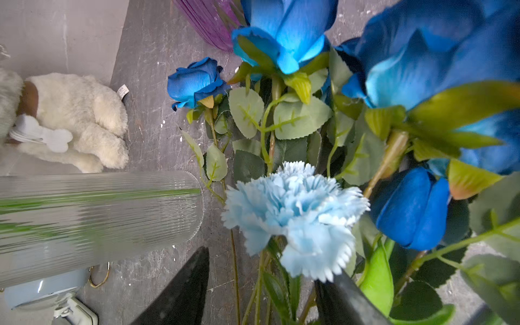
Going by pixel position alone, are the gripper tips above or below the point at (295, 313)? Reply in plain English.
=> In the photo, the gripper tips are above the point at (295, 313).
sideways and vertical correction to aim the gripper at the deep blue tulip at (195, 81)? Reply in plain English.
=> The gripper is lined up with the deep blue tulip at (195, 81) once it moves 6.8 cm to the left and 6.6 cm up.
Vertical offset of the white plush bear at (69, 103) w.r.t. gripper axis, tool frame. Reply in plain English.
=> In tool coordinates, the vertical delta from the gripper's pointing axis to the white plush bear at (69, 103) is 2.9 cm up.
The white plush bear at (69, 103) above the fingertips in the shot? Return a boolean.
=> True.
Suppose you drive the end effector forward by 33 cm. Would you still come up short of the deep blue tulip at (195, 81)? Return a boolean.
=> False
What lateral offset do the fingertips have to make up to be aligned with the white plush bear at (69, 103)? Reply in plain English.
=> Seen from the wrist camera, the white plush bear at (69, 103) is offset from the fingertips by 29.1 cm to the left.
